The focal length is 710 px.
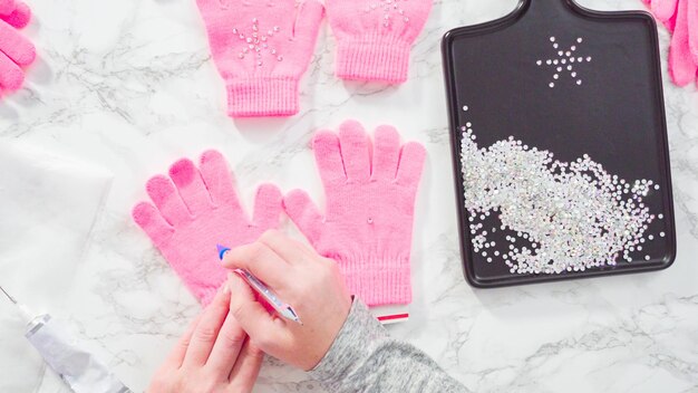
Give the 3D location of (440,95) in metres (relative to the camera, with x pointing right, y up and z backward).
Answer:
(0.13, 0.14, -1.01)

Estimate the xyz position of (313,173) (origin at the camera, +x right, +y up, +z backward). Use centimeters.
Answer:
(-5, 3, -100)

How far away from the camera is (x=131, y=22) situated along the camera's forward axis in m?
0.98

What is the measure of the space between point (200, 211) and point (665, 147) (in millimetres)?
668

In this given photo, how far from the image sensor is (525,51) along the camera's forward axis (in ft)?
3.32

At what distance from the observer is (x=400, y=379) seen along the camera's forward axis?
32.8 inches

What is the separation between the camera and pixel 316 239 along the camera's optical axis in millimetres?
990

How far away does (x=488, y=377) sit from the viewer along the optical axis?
3.39 feet

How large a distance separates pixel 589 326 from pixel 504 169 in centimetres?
27

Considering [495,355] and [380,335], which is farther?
[495,355]

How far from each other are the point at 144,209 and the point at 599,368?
692mm

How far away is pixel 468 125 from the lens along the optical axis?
1004 mm

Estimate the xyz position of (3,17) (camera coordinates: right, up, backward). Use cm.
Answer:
(-46, 24, -95)

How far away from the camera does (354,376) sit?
0.82 m

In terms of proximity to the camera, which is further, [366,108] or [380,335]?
[366,108]

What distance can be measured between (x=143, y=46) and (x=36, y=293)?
36 centimetres

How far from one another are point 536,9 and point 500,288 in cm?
40

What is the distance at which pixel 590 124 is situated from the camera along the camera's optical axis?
3.34 feet

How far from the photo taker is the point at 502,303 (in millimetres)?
1034

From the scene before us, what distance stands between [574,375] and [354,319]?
405 millimetres
